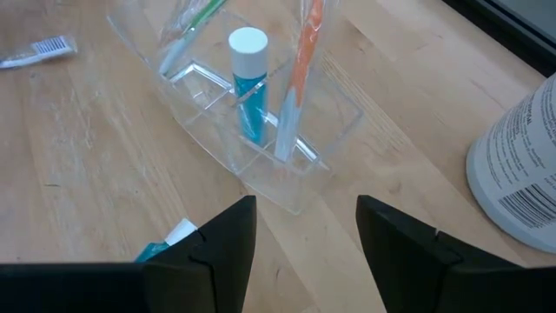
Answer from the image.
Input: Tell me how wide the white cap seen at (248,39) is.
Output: It's about 2.0 cm across.
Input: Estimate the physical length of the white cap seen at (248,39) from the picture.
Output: 2.9 cm.
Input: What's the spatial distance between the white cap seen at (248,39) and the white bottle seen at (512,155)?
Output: About 17.7 cm apart.
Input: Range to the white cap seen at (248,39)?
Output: The white cap seen at (248,39) sits about 15.8 cm away.
